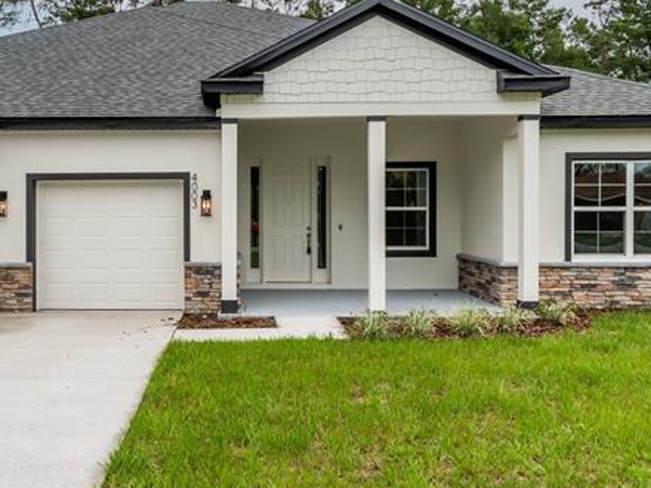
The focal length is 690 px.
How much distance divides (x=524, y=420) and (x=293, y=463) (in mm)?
1999

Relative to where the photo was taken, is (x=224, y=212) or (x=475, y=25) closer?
(x=224, y=212)

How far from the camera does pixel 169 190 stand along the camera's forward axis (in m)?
10.4

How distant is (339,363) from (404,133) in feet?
21.1

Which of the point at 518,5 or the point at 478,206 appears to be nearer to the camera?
the point at 478,206

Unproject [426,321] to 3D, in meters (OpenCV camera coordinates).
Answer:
(1.17, 0.95, 9.04)

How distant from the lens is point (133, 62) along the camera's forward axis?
40.9 ft

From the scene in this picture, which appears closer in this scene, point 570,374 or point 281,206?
point 570,374

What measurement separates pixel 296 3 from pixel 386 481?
26.1 meters

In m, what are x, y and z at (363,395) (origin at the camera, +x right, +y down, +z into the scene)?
(0.27, 1.31, 6.23)

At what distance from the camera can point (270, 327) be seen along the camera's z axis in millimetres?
9271

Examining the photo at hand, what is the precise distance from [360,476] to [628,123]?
858cm

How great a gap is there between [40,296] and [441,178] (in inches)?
287

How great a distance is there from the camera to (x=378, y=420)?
217 inches

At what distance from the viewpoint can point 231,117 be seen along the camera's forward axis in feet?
32.2

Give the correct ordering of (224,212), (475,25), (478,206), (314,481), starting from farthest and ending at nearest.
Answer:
1. (475,25)
2. (478,206)
3. (224,212)
4. (314,481)

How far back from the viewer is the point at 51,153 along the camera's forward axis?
10055 mm

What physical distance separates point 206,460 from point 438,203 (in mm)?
9106

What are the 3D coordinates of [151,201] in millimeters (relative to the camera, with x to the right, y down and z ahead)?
(-2754, -665, 10428)

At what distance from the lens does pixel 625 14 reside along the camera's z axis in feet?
129

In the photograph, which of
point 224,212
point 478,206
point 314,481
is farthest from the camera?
point 478,206

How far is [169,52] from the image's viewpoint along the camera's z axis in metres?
13.2

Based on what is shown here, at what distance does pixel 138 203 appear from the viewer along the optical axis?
34.2 feet
